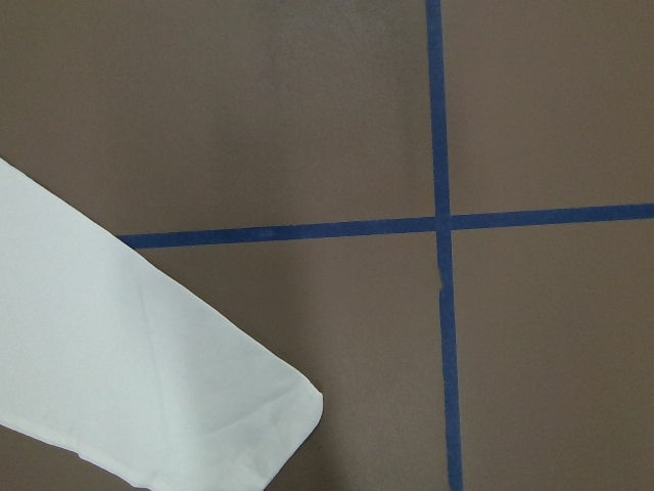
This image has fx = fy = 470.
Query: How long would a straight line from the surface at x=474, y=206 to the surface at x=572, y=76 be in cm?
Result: 10.7 cm
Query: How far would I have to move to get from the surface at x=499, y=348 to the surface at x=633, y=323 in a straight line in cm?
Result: 9.2 cm
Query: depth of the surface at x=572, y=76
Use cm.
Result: 31.5 cm
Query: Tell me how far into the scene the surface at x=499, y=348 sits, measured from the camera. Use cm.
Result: 32.5 cm
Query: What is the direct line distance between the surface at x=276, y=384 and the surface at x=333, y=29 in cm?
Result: 24.5 cm
